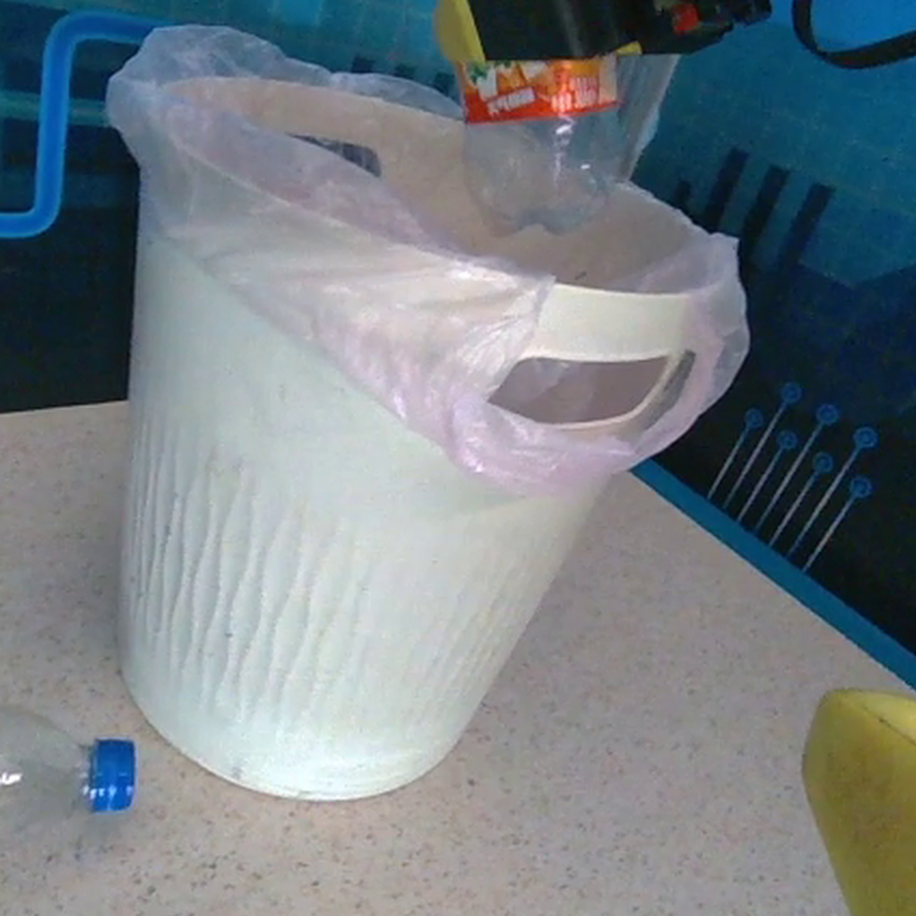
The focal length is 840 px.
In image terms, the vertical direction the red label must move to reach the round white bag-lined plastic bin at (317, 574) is down.
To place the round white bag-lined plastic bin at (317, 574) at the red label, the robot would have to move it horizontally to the right in the image.
